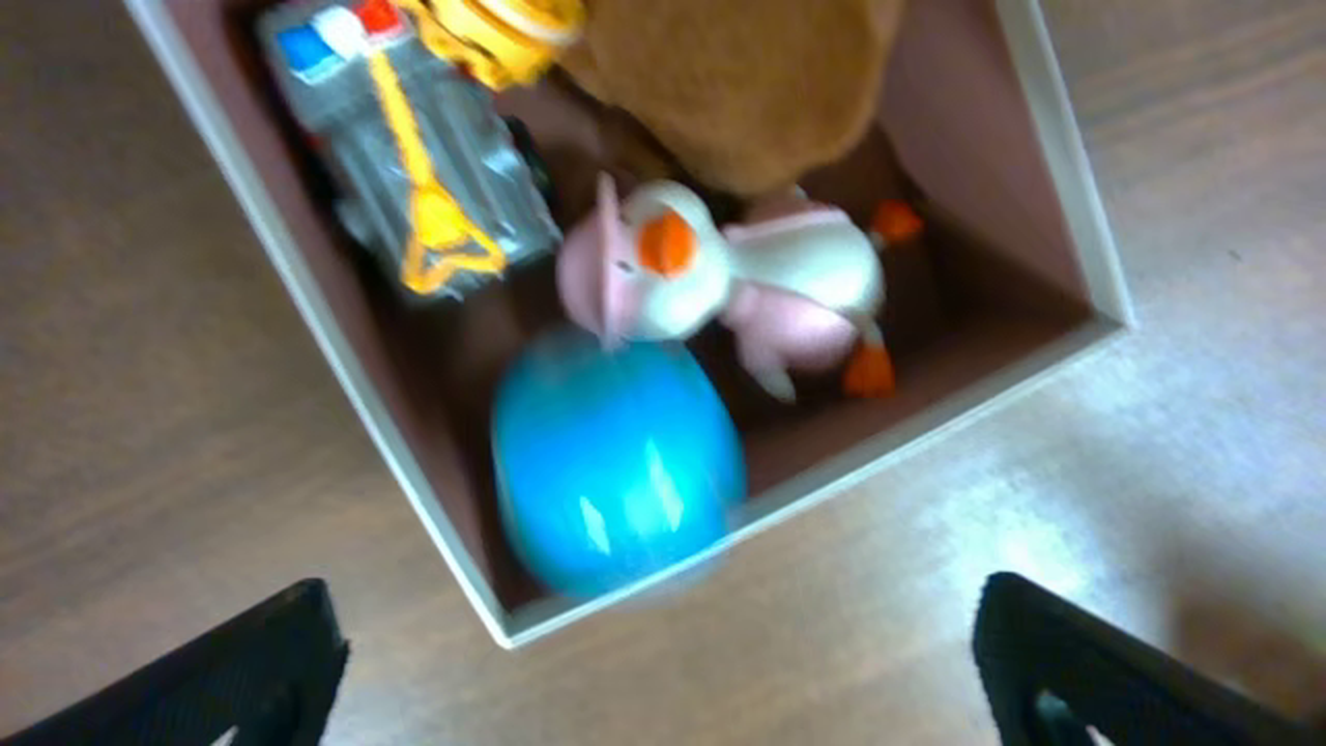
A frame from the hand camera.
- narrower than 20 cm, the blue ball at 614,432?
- yes
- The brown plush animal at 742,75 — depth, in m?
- about 0.180 m
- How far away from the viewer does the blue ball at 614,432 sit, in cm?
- about 17.5 cm
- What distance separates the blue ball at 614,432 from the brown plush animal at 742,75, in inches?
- about 4.0 in
